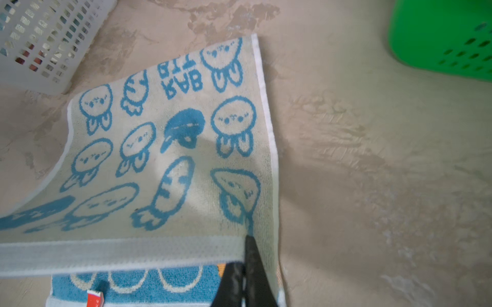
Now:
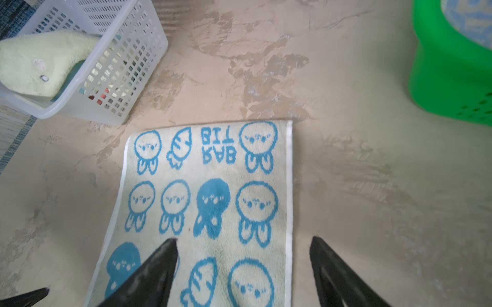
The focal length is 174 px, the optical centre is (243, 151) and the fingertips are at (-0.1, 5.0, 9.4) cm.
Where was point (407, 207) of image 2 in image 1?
[380, 172]
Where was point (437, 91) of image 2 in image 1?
[417, 34]
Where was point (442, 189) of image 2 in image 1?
[416, 150]
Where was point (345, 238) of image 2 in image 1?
[314, 210]
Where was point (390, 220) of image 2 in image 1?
[361, 188]
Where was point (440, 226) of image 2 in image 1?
[413, 191]
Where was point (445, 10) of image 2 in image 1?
out of view
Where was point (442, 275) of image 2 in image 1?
[412, 243]
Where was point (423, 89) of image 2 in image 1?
[402, 34]
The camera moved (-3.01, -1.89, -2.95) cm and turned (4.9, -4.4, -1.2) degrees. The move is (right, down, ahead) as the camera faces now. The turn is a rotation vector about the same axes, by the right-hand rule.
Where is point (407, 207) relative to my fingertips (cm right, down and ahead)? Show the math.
In image 1: (380, 172)
Lens distortion: small, but non-square pixels can throw off triangulation
Estimated depth ≈ 16.5 cm
Right of the camera ≈ 15.7 cm
Down from the camera ≈ 5.0 cm
Offset = (right, down, depth) − fingertips = (15.7, 5.0, 16.5) − (-0.1, 5.0, 9.4) = (15.8, 0.0, 7.1) cm
If I closed now, would that point be between the fingertips? no
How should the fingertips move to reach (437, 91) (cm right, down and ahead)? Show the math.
In image 1: (417, 34)
Lens distortion: small
With the camera's turn undone = (417, 34) rotated by (-4.9, 4.4, 1.2) degrees = (438, 50)
Disparity in y = 50 − 91 = -41 px
Pixels from centre = 50 − 151 = -101 px
Depth = (focal length × move down − pixels from centre × move ahead) ÷ disparity = (174 × (-1.89) − (-101) × (-2.95)) ÷ (-41) = (-328.86 − 297.95) ÷ (-41) = -626.81 ÷ (-41) = 15.3 cm
Right of the camera ≈ 17.2 cm
Down from the camera ≈ -5.0 cm
Offset = (right, down, depth) − fingertips = (17.2, -5.0, 15.3) − (-0.1, 5.0, 9.4) = (17.3, -10.0, 5.9) cm
If I closed now, would that point be between the fingertips? no
